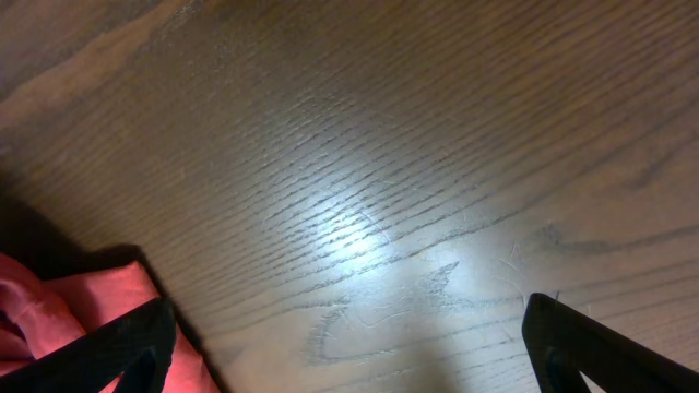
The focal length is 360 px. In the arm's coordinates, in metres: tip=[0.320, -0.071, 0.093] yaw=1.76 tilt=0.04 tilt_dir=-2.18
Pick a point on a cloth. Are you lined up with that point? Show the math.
Cloth: pixel (57, 310)
Where the gripper would land: (353, 183)
Offset right in the image ≈ -0.166 m
Offset up in the image ≈ -0.069 m
Image right, in the arm's axes = (cos(yaw), sin(yaw)) = (cos(1.76), sin(1.76)) = (-0.188, 0.982)
Image up, in the arm's axes = (-sin(yaw), cos(yaw)) = (-0.982, -0.188)
Move = offset right × image right + offset up × image up = -0.166 × (-0.188, 0.982) + (-0.069) × (-0.982, -0.188) = (0.099, -0.150) m
Goal = tip + move = (0.320, -0.071) + (0.099, -0.150) = (0.419, -0.221) m
Length of the move = √(0.099² + (-0.150)²) = 0.180 m
Lined up (within 0.02 m)? 0.180 ≥ 0.02, so no
